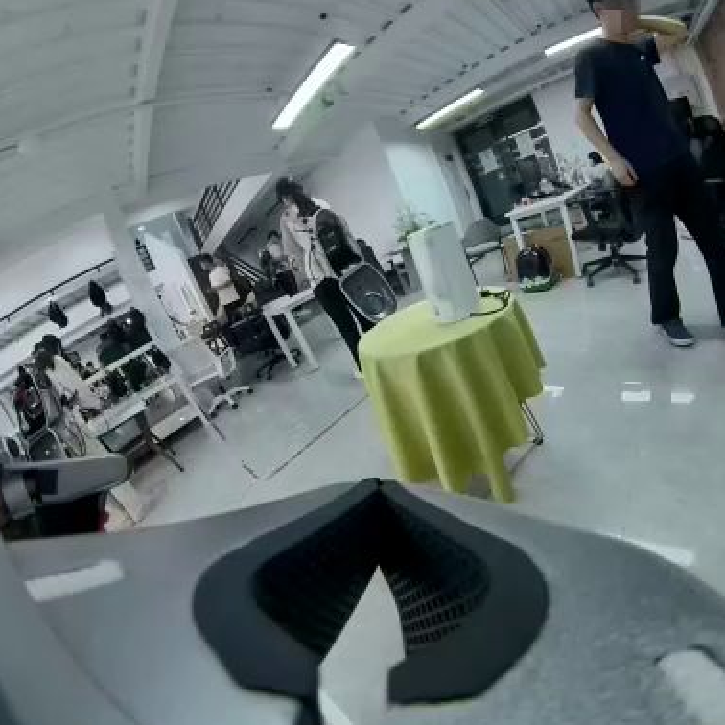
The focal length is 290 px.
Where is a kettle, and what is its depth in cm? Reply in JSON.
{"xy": [444, 271], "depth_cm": 68.9}
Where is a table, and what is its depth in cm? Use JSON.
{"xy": [455, 376], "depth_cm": 66.5}
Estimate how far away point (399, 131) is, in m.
4.17
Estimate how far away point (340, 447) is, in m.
1.55
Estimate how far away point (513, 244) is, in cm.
275.9
